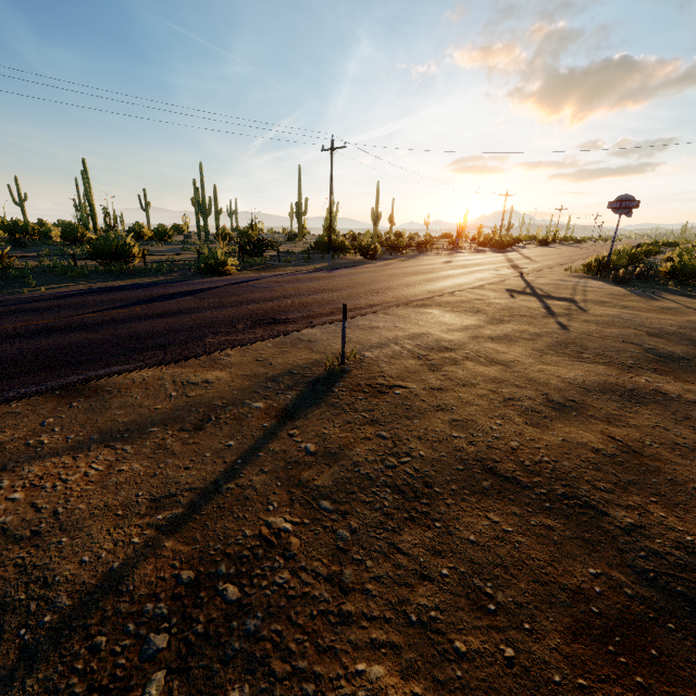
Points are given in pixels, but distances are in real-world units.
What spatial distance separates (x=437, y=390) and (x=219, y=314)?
19.8ft

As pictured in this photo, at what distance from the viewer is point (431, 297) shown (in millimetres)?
12336

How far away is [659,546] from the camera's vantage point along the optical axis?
2.98 m

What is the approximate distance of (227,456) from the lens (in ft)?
12.4

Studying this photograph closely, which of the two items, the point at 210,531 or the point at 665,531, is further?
the point at 665,531

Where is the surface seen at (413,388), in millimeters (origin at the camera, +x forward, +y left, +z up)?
(5539, -1047, -649)

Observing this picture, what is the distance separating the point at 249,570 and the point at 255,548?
0.18 m

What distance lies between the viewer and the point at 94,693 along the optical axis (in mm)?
1881

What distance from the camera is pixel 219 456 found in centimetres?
376

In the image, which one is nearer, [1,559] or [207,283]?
[1,559]

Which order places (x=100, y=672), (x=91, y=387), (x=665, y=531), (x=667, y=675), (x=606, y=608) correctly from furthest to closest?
(x=91, y=387), (x=665, y=531), (x=606, y=608), (x=667, y=675), (x=100, y=672)

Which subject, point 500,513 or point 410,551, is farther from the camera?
point 500,513

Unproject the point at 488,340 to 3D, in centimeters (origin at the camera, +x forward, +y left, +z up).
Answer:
(816, -330, 17)

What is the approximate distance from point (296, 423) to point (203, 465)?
1.20 metres

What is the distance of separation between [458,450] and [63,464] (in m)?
4.14

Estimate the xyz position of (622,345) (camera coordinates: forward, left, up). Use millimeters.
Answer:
(8359, -6596, 65)

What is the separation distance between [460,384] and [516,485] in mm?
2340

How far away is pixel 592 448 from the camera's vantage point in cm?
425

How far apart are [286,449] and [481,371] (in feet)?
13.2

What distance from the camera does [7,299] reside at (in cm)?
993

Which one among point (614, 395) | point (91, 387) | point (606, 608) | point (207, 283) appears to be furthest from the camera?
point (207, 283)

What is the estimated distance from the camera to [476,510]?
3258 mm

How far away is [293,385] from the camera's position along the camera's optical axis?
541 centimetres
